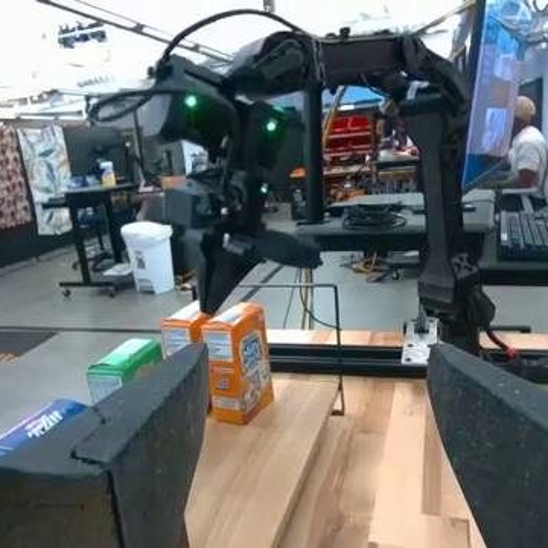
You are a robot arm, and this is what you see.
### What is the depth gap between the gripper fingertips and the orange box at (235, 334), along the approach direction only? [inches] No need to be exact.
16 in

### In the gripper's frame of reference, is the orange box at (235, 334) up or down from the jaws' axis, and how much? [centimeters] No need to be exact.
19 cm down

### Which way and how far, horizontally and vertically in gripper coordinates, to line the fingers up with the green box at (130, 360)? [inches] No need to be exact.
6 in to the left / 7 in down

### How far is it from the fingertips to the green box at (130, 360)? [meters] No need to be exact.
0.40 m

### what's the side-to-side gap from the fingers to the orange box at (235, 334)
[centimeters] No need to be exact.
6 cm to the left

